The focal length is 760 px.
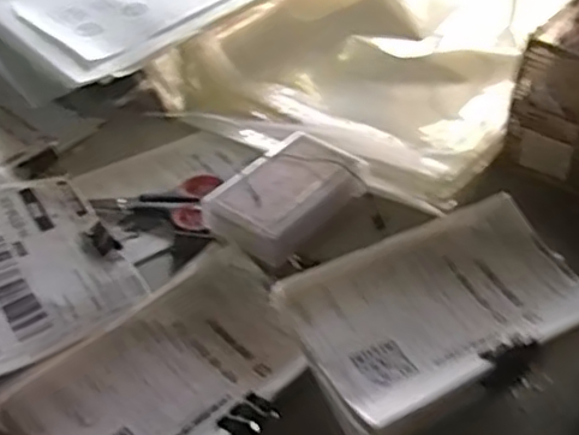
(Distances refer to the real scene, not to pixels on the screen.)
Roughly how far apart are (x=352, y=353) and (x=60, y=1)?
453 mm

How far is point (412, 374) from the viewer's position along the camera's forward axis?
359 millimetres

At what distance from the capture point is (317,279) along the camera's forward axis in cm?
40.0

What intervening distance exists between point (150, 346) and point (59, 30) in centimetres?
32.1

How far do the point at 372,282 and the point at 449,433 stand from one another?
0.085 meters

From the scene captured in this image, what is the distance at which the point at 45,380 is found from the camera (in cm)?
41.4

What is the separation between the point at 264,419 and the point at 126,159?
0.263 m

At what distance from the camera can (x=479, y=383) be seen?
347 millimetres

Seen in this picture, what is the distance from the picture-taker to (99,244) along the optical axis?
0.500 meters

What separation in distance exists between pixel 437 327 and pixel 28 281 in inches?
9.97

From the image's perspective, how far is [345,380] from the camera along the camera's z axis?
0.359 meters

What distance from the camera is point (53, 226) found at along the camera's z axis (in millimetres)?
516

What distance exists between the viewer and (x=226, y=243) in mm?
473

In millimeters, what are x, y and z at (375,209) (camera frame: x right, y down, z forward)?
(60, -6, 520)

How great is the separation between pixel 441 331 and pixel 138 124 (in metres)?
0.327

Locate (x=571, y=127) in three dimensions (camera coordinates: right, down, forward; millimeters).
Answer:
(193, -61, 501)

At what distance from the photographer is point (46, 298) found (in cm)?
47.0

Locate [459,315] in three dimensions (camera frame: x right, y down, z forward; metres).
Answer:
(0.088, 0.050, 0.387)
